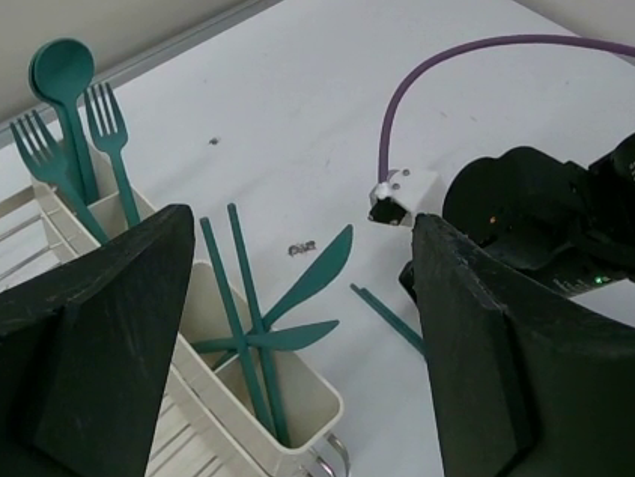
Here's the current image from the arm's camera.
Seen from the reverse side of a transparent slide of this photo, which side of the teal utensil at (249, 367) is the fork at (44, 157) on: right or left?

Right

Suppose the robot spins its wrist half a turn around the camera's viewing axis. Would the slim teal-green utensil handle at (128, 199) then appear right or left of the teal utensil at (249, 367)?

Right

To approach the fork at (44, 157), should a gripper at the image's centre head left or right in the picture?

Left

